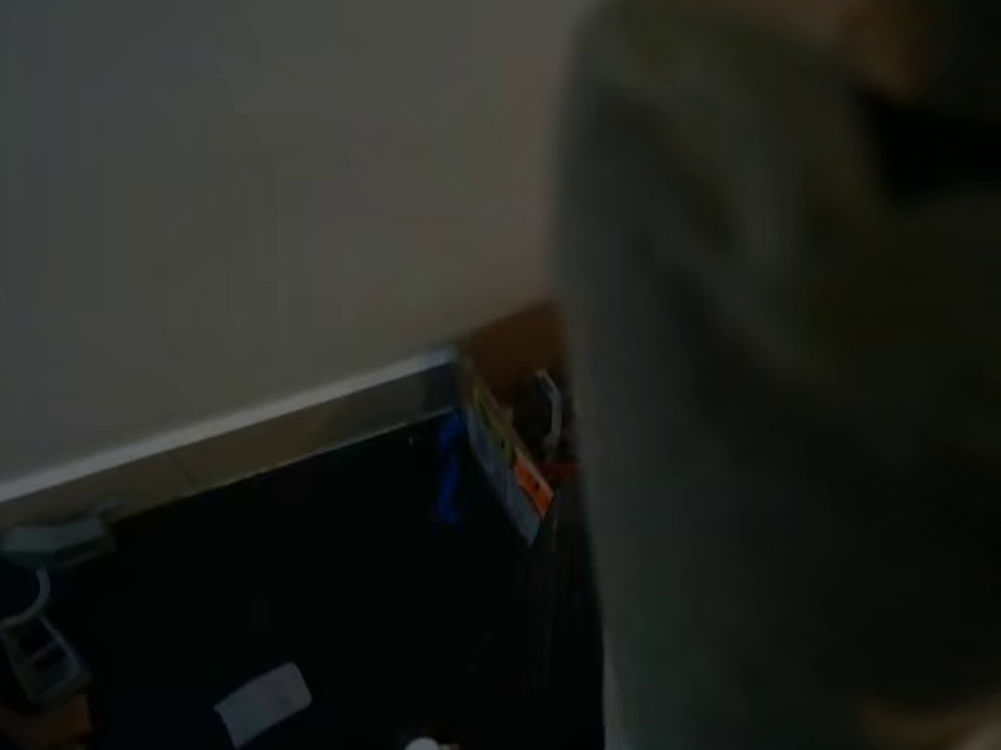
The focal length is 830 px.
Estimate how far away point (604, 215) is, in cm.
6.6
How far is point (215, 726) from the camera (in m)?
0.661
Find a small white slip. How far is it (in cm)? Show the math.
Location: (263, 702)
Edge pixels: (249, 680), (276, 725)
Size in the image = √((276 − 249)² + (725 − 680)²) = 52 px
True size ≈ 4.5 cm
Distance = focal length × true size / size in the image = 830 × 4.5 / 52 = 71.8 cm
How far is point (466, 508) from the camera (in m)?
0.801
